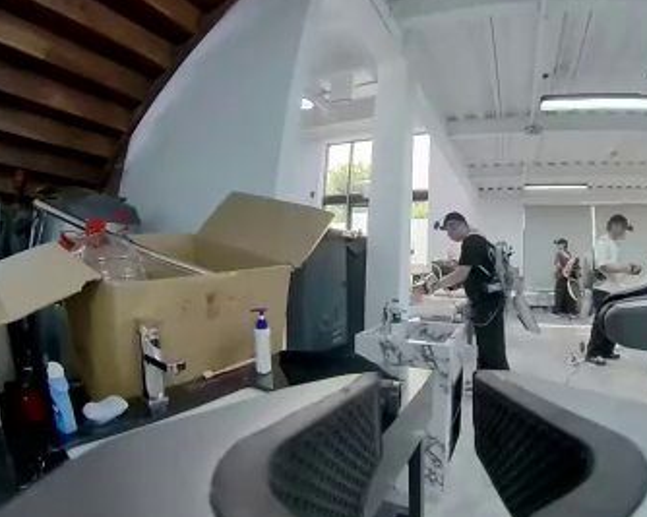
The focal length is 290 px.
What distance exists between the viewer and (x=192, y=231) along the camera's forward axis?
1552 mm

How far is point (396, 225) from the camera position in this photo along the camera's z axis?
1.77 meters

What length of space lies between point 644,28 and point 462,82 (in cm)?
163.3

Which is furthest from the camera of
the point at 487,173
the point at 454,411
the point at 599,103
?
the point at 487,173

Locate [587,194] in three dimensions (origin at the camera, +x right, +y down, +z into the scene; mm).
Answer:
(3999, -970, 3219)

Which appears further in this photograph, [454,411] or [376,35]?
[376,35]

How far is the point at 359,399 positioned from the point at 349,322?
6.015 ft

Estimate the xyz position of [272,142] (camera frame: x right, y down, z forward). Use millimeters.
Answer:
(-238, -493, 1257)

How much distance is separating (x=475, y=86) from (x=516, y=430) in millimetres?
3070

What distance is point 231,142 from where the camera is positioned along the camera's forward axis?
1419 mm

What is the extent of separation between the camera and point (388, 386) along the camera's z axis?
0.53 metres

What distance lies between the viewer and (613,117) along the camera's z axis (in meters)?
1.89

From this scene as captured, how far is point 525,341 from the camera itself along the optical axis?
3070mm

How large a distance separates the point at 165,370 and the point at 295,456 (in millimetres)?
577

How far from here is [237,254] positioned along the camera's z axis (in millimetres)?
1110

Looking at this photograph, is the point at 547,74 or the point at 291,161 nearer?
the point at 291,161

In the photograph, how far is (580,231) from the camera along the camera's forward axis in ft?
10.84

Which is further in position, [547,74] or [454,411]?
[547,74]

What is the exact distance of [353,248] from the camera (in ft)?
6.67

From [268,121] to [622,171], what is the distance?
490.0 cm

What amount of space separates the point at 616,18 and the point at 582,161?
2.95m

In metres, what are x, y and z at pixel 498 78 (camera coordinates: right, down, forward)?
(1.485, -1.663, 2.028)

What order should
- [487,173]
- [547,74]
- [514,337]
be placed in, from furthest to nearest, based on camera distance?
[487,173] > [514,337] > [547,74]
